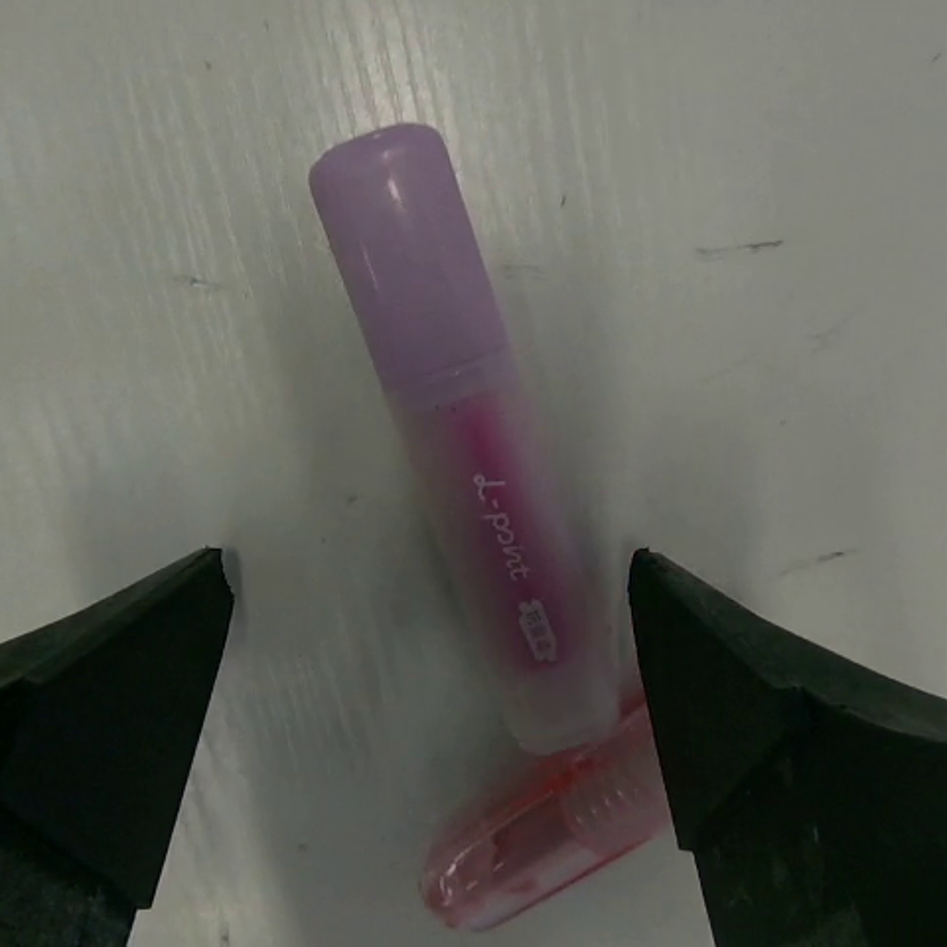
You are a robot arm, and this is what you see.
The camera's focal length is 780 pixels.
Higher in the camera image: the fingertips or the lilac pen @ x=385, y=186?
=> The lilac pen @ x=385, y=186
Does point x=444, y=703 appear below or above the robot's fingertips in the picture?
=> Below
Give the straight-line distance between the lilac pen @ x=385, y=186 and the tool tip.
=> About 0.069 meters
